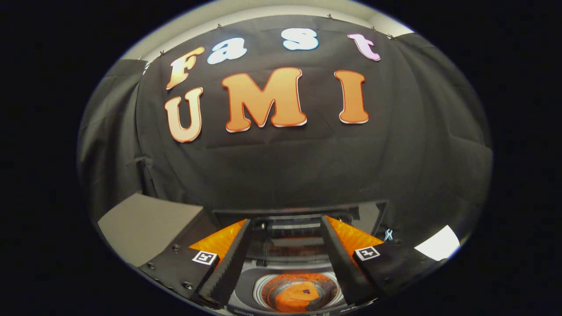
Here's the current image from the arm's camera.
Report the depth value at the small light-blue clip at 388,234. Answer in centimetres. Return JSON. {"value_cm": 75.5}
Report the depth value at the surface at 267,194. Answer in centimetres. Return JSON. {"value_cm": 70.3}
Report the depth value at the surface at 337,191. Answer in centimetres. Return JSON. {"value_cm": 68.9}
Report the depth value at the surface at 228,66. Answer in centimetres. Return JSON. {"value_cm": 52.8}
Report the depth value at the surface at 230,111. Answer in centimetres. Return JSON. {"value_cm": 59.2}
